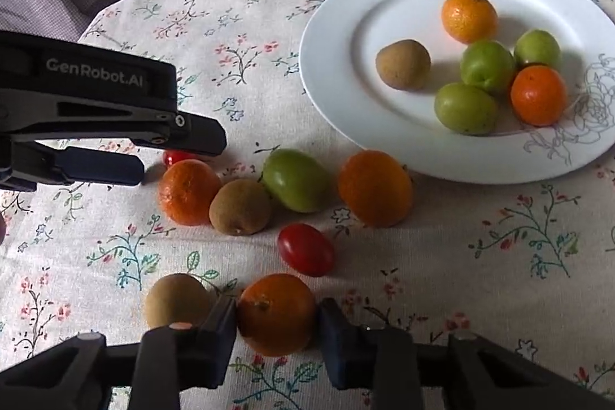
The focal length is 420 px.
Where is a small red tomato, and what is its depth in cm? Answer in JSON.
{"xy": [306, 251], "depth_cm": 16.6}
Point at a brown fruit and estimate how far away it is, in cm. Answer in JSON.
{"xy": [240, 208], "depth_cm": 18.9}
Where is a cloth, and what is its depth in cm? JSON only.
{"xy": [607, 289], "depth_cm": 13.0}
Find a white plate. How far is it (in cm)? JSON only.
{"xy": [397, 1], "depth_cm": 25.2}
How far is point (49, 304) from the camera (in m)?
0.219
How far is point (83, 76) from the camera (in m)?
0.114
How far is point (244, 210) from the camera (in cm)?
18.9
